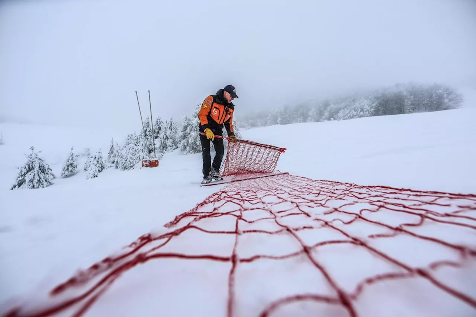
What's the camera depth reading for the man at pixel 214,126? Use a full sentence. The range from the camera to the man at pixel 214,126 is 3.80 m.
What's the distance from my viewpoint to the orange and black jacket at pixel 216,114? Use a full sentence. The distance between the lens and the orange and black jacket at pixel 216,114 is 3.68 m.
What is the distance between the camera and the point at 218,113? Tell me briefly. The camera depth at the point at 218,113 is 3.68 m.
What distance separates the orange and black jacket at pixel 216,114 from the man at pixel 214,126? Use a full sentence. The distance of the orange and black jacket at pixel 216,114 from the man at pixel 214,126 is about 0.24 m.
